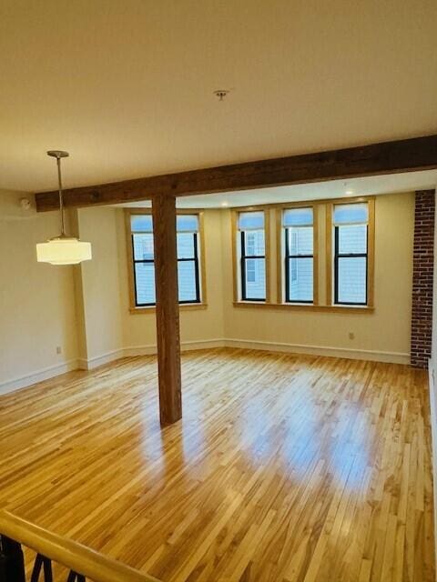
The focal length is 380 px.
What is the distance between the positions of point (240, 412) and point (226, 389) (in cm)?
75

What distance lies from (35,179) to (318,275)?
4.41 meters

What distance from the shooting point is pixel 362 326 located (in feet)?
20.3

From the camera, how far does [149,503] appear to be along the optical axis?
2768mm

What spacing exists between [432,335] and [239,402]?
2.76m

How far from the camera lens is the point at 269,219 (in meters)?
6.66

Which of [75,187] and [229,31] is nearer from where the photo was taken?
[229,31]

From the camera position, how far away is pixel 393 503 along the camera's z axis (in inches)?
106

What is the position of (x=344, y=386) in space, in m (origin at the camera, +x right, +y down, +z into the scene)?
(1.67, 1.27, 5.04)

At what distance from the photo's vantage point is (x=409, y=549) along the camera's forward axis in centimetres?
229

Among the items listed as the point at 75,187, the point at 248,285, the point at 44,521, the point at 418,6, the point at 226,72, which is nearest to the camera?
the point at 418,6

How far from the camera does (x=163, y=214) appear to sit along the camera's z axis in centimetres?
397

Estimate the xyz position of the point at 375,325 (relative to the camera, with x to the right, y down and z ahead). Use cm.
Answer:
(251, 55, 610)

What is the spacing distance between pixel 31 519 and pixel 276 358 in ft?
14.7

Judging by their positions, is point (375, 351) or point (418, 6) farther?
point (375, 351)

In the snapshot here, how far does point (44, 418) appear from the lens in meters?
4.26

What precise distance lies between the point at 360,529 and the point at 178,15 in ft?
9.57

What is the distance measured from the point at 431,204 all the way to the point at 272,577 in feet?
16.9

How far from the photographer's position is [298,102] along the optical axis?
6.77ft

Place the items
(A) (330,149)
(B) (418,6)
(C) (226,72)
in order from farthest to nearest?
(A) (330,149)
(C) (226,72)
(B) (418,6)

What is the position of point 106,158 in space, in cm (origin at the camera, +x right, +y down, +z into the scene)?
(-94, -111, 321)

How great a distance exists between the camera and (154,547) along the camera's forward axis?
7.67 feet

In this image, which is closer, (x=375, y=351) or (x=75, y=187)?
(x=75, y=187)
